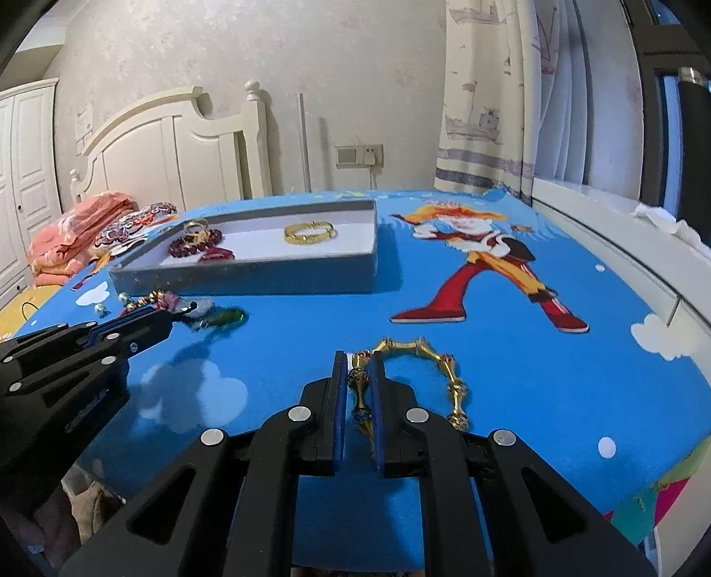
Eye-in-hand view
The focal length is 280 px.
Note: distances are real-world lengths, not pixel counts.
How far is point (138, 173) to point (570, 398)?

161.1cm

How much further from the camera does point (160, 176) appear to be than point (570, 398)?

88.9cm

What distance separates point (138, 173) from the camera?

98.9cm

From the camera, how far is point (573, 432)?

9.0cm

